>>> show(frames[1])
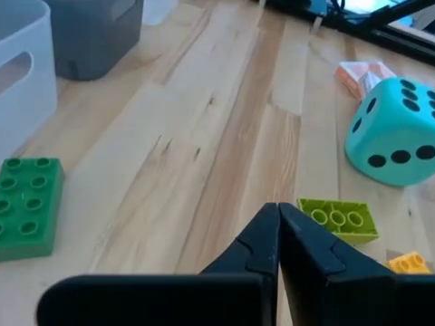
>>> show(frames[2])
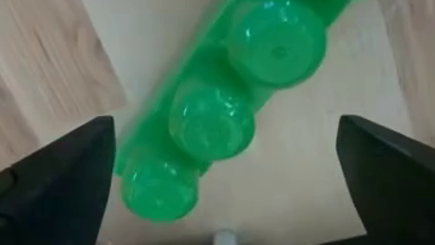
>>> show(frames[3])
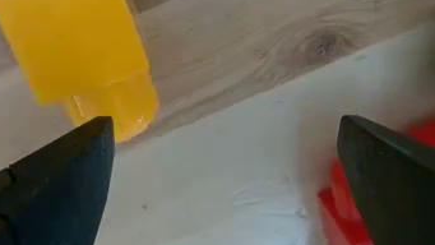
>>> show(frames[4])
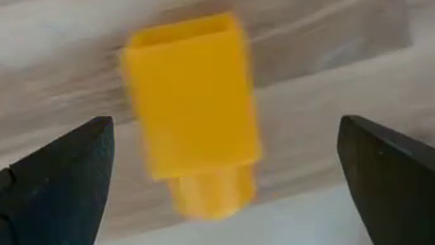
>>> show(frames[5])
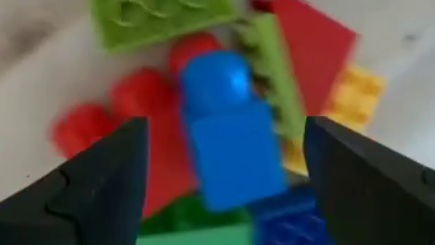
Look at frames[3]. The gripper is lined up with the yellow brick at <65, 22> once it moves 0.042 meters to the left and 0.030 meters up.
